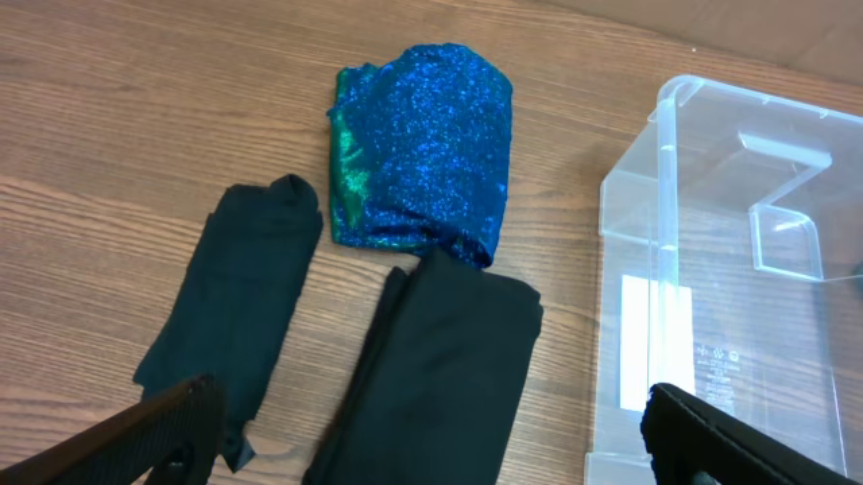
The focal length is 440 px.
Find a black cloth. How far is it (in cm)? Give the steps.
Position in the image: (220, 338)
Edges: (179, 297), (286, 330)
Size in pixels = √((286 − 179)² + (330 − 297)²) = 112 px
Actual size ≈ 8.9 cm
Depth = focal length × actual size / size in pixels = 440 × 8.9 / 112 = 35.0 cm
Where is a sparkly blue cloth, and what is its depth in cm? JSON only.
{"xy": [421, 113], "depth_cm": 37.9}
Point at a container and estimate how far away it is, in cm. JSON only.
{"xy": [732, 196], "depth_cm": 44.8}
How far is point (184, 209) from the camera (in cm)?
39.9
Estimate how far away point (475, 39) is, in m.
0.51
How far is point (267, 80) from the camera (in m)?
0.46
